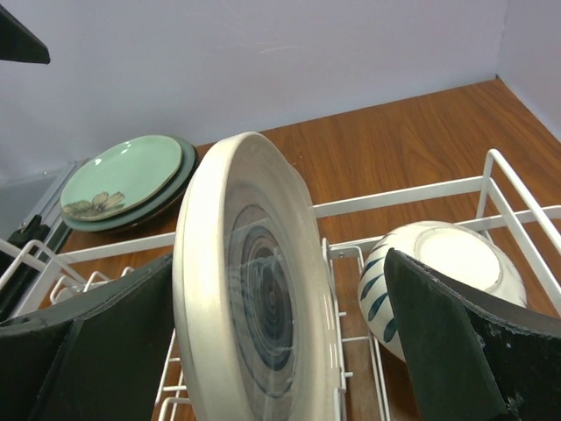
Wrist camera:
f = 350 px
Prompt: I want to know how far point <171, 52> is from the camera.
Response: Its depth is about 56 cm.

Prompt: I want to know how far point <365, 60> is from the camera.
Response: Its depth is about 56 cm.

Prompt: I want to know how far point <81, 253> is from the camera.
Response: Its depth is about 33 cm.

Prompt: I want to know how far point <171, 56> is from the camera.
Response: Its depth is about 56 cm.

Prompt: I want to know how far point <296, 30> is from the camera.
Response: Its depth is about 53 cm.

